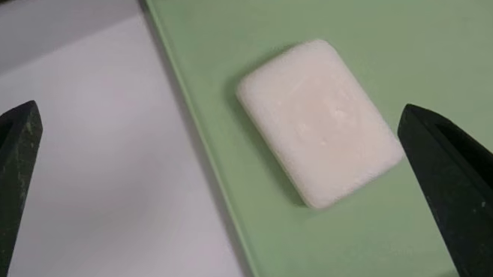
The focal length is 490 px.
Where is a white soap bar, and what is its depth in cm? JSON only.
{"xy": [317, 117], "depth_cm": 26.6}
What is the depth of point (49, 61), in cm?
32.9
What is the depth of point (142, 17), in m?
0.324
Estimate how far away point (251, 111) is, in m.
0.275
